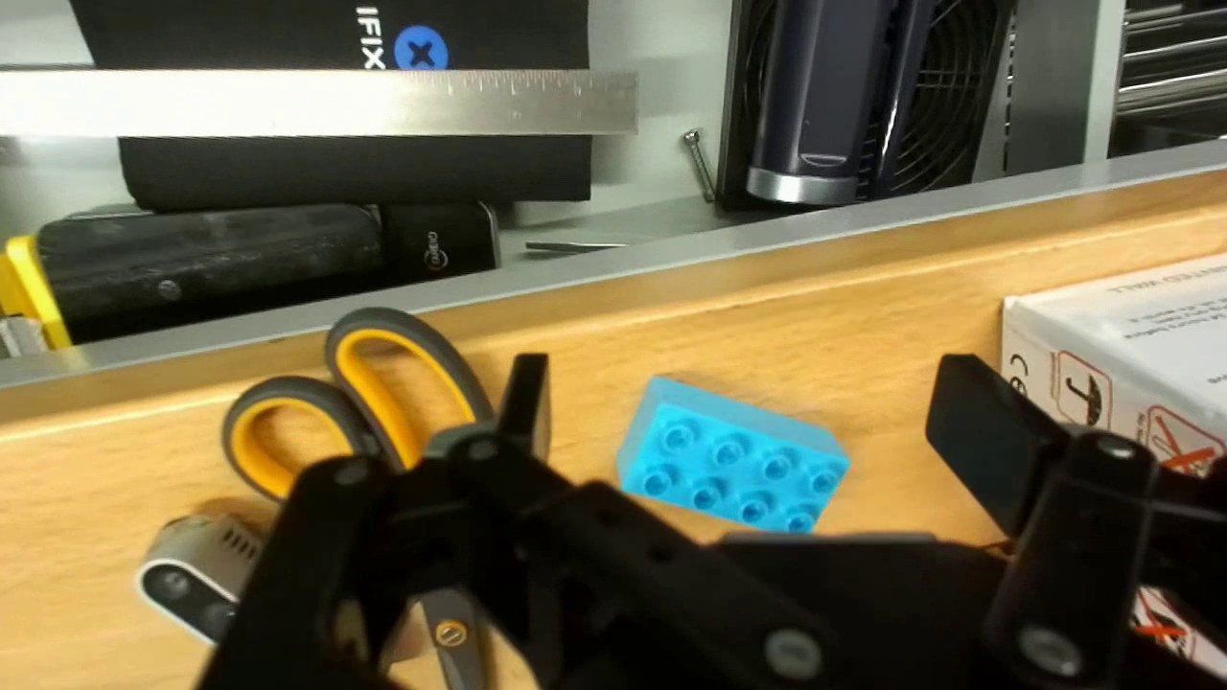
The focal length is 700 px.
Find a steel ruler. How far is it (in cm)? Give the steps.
Position in the image: (57, 102)
Edges: (318, 71), (318, 136)
Size in the image = 136 - 71 = 65 px
Real size ≈ 2.5 cm
Distance = focal length · real size / size in the image = 700 · 2.5 / 65 = 26.9 cm
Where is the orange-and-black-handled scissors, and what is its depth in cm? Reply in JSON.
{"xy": [356, 405], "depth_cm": 20.3}
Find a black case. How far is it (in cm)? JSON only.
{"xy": [147, 34], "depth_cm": 27.4}
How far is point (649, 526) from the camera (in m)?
0.089
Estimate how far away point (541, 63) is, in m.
0.291
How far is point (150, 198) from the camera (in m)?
0.298
